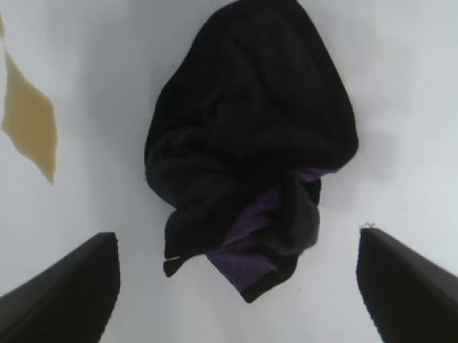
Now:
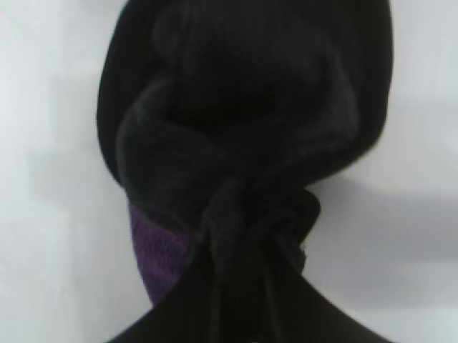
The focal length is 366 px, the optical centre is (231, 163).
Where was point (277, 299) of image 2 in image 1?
on the gripper
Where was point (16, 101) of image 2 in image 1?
out of view
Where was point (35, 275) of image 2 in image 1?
out of view
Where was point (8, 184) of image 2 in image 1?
out of view
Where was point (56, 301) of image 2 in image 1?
out of view
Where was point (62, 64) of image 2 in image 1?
out of view
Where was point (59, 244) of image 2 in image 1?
out of view
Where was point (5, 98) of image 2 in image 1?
out of view
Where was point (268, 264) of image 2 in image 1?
on the gripper
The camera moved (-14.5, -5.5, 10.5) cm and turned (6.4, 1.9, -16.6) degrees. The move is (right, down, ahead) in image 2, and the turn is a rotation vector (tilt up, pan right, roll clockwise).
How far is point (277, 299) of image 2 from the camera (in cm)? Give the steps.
Same point in image 1: it moves with the camera, so can't triangulate
Depth by eye ≈ 7.8 cm
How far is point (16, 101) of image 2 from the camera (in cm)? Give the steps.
Same point in image 1: out of view, so can't triangulate
Depth by eye ≈ 17.9 cm
